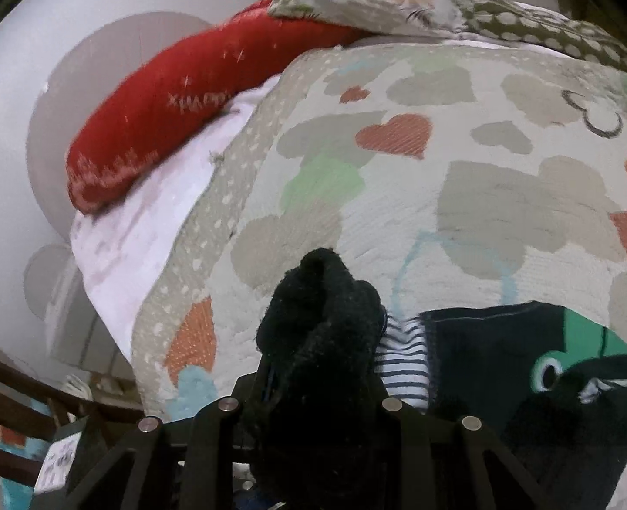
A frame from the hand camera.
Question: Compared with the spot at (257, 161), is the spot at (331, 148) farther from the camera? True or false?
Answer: False.

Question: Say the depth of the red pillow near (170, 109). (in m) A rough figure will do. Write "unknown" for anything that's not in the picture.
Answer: Its depth is about 0.50 m.

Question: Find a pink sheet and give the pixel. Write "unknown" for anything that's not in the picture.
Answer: (144, 218)

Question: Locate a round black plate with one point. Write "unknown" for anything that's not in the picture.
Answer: unknown

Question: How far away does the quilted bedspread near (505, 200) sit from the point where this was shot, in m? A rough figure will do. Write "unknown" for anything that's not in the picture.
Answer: About 0.18 m from the camera.

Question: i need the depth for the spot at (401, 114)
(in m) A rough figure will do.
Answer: Approximately 0.29 m.

